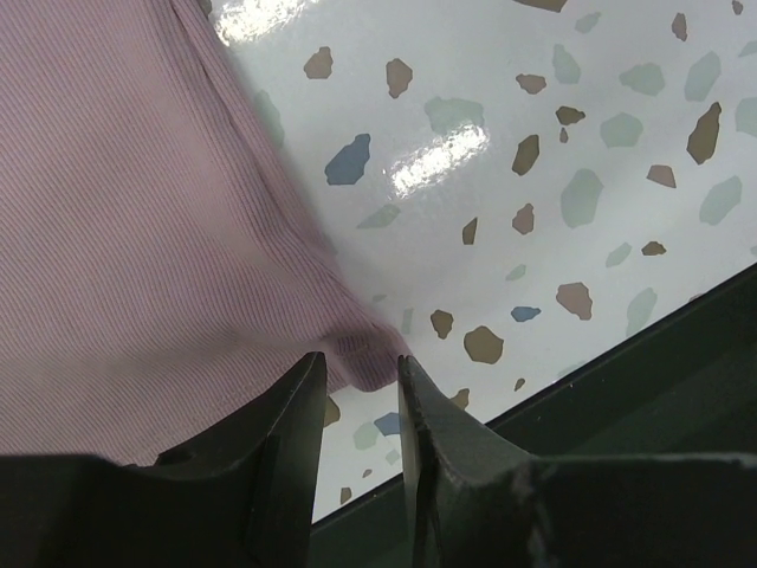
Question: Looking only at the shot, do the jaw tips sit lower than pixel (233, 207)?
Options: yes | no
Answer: yes

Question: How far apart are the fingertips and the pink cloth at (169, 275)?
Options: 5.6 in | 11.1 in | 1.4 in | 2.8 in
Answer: 2.8 in

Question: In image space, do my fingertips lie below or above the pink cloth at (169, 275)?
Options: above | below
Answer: below

